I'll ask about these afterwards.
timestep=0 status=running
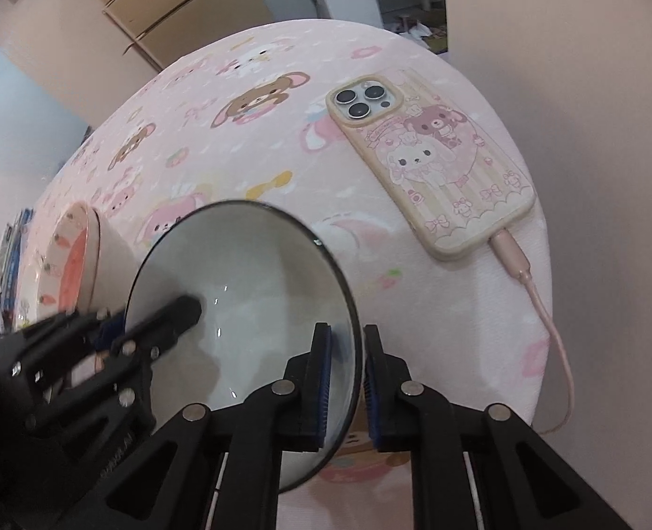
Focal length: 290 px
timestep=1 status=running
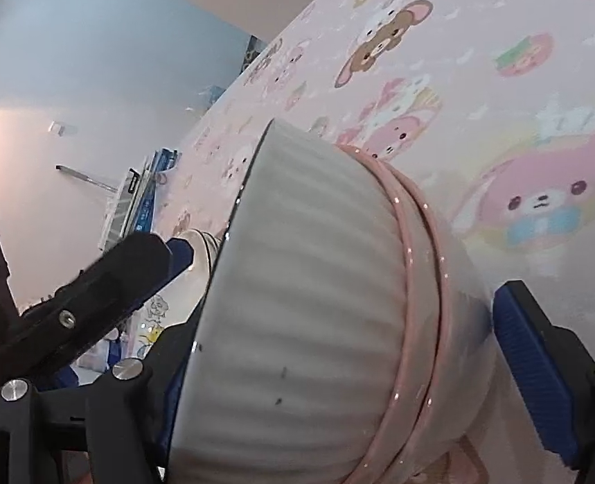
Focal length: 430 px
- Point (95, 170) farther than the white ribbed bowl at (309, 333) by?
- About 247.0cm.
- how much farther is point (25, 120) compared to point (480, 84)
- About 212.9cm.
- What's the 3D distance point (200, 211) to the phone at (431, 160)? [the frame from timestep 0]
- About 12.1cm.
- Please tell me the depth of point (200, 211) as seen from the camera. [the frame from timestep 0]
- About 11.5cm.
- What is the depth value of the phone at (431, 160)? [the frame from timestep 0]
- About 14.4cm.
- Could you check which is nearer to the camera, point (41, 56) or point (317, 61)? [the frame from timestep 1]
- Point (317, 61).
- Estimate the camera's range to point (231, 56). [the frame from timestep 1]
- About 340.7cm.
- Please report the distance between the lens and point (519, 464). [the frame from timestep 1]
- About 11.4cm.
